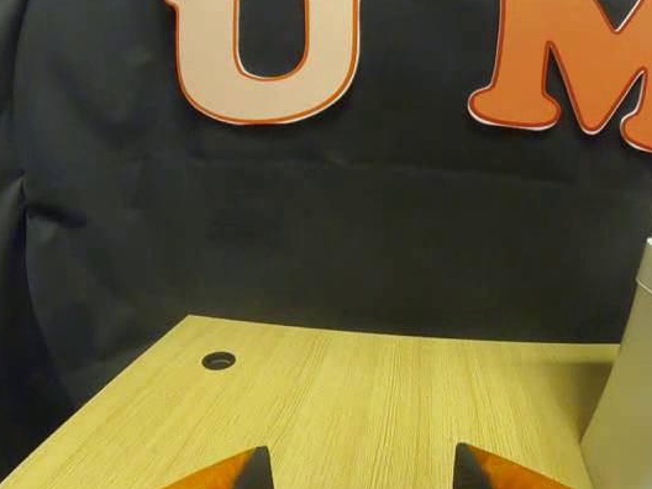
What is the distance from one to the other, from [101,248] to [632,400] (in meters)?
0.749

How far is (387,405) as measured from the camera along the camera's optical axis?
46.9 centimetres

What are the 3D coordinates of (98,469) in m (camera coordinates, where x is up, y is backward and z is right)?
(-0.280, -0.330, -0.275)

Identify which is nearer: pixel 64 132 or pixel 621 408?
pixel 621 408

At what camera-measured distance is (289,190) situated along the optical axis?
53.4 cm

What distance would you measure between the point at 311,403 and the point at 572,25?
2.107 feet

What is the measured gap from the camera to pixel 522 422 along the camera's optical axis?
41.0 centimetres

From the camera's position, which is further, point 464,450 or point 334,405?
point 334,405

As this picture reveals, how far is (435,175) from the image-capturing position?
480 mm

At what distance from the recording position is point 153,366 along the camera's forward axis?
55.0cm

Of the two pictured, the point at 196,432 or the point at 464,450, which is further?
the point at 196,432

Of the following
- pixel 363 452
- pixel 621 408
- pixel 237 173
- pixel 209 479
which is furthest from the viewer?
pixel 237 173

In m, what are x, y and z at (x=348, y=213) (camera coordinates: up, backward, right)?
(0.049, -0.532, 0.030)

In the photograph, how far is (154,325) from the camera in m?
0.677

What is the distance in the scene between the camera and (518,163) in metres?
0.445

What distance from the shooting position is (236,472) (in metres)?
0.116

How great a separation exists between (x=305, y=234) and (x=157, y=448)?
14.98 inches

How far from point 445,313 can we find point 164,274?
0.473m

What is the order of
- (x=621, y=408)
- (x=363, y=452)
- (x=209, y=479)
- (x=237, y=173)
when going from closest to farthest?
1. (x=209, y=479)
2. (x=621, y=408)
3. (x=363, y=452)
4. (x=237, y=173)

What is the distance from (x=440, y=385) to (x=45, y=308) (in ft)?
2.099

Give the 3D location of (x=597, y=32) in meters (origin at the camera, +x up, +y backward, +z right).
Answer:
(0.312, -0.332, 0.316)

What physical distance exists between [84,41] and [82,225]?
1.099 feet

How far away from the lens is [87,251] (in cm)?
56.9
